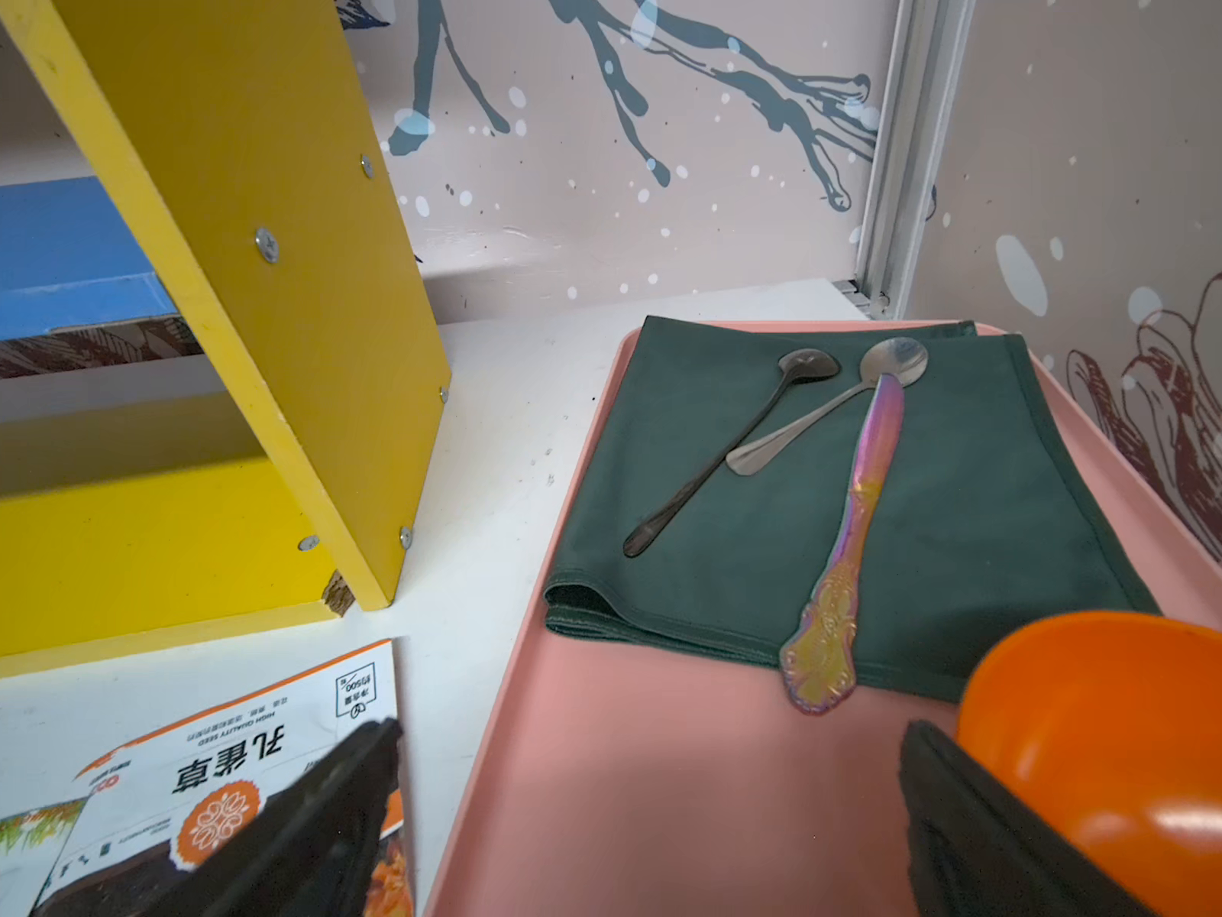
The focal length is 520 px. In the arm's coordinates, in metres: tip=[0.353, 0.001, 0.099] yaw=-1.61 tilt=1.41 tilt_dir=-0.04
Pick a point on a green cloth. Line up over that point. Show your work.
Green cloth: pixel (991, 542)
Spot straight below the gripper: (652, 907)
Offset right in the image ≈ 0.151 m
Offset up in the image ≈ 0.116 m
Image right, in the arm's axes = (cos(yaw), sin(yaw)) = (cos(-1.61), sin(-1.61)) = (-0.039, -0.999)
Image up, in the arm's axes = (-sin(yaw), cos(yaw)) = (0.999, -0.039)
Move = offset right * image right + offset up * image up = 0.151 * (-0.039, -0.999) + 0.116 * (0.999, -0.039) = (0.110, -0.155) m
Goal = tip + move = (0.353, 0.001) + (0.110, -0.155) = (0.463, -0.154) m
Length of the move = sqrt(0.110^2 + (-0.155)^2) = 0.190 m
Lined up to begin with (within 0.02 m)? 0.190 >= 0.02, so no
